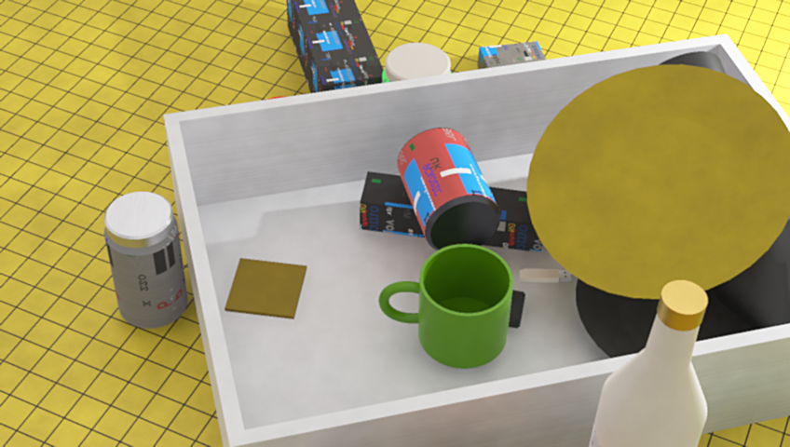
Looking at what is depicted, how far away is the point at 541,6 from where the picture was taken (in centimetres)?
156.2

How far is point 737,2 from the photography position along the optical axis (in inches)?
62.23

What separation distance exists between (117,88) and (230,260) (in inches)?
12.29

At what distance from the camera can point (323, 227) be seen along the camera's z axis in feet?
4.17

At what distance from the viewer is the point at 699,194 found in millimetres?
1145

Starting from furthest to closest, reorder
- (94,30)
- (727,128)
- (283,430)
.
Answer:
1. (94,30)
2. (727,128)
3. (283,430)

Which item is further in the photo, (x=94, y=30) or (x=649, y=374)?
(x=94, y=30)

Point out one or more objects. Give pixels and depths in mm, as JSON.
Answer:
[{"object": "can", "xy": [447, 189], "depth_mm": 1148}, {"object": "plug", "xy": [545, 276], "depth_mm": 1221}]

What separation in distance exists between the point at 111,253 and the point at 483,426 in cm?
36.8

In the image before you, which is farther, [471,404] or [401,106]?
[401,106]

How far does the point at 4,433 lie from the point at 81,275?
7.56 inches

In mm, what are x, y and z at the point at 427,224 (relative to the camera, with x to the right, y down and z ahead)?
(30, 1, 1151)

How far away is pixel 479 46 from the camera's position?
1.50 m

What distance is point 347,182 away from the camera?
1319 millimetres

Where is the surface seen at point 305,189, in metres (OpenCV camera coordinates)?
(-0.095, -0.036, 1.310)

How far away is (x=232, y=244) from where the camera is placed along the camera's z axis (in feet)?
4.10

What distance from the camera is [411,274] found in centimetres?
122.8

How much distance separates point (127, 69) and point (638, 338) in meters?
0.68
